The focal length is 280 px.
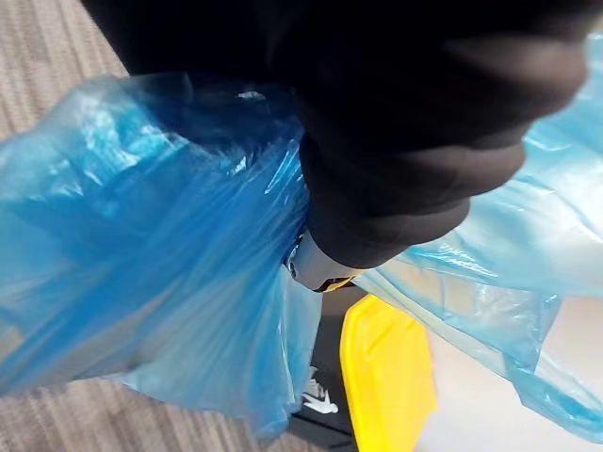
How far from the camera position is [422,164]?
63 millimetres

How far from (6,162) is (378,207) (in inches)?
6.19

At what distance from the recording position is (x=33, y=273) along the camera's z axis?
128 mm

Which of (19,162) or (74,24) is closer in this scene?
(19,162)

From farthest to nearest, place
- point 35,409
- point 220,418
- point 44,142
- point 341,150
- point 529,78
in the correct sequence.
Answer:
point 220,418, point 35,409, point 44,142, point 341,150, point 529,78

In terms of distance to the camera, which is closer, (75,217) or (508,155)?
(508,155)

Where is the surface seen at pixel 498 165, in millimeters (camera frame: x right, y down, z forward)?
(43, -16, 65)

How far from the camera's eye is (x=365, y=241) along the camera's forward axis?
0.096 meters

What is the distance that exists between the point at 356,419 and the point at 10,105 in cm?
82.8

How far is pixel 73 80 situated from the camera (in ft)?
1.749

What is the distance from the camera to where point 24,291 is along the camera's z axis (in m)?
0.129

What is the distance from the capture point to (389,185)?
0.230 ft

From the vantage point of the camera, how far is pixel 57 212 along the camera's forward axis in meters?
0.125

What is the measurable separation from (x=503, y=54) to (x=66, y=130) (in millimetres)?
153

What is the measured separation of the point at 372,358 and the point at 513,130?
539 millimetres

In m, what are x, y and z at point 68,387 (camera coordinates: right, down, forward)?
(-0.421, 0.266, 0.496)

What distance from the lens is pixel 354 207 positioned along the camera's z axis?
0.085 meters
